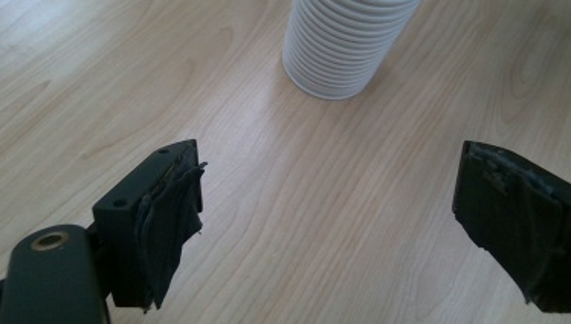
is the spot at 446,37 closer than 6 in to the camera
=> nope
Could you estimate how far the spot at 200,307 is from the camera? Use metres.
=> 0.187
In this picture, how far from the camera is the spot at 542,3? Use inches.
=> 12.8
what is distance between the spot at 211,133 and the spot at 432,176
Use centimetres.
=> 16.0
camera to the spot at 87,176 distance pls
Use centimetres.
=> 20.4
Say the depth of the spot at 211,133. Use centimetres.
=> 22.5
